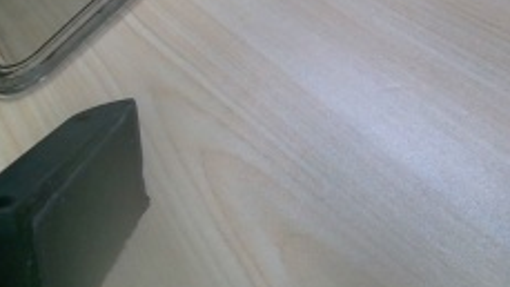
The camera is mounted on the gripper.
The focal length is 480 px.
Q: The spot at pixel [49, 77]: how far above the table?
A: It's 0.0cm up.
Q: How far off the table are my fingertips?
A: The drop is 2.8cm.
